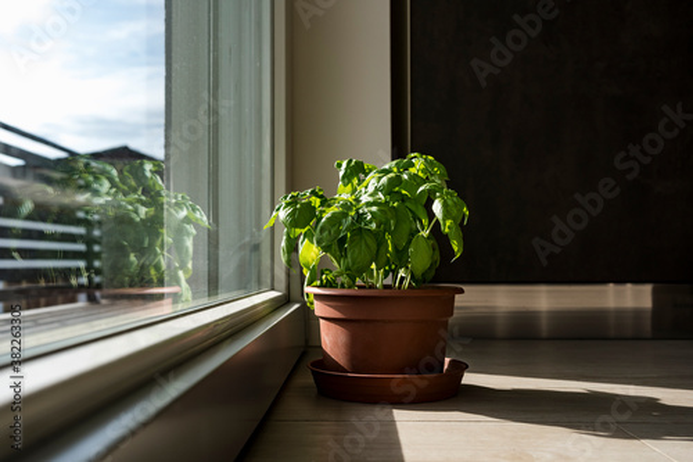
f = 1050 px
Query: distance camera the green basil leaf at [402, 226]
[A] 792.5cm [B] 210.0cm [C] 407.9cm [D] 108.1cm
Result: D
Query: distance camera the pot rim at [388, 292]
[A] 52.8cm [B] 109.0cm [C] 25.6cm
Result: B
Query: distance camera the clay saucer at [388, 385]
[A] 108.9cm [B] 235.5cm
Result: A
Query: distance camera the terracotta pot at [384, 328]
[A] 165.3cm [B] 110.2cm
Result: B
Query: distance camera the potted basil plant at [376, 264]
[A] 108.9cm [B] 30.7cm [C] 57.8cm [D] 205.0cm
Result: A
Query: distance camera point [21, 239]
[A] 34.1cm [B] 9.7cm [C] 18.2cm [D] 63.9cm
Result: D
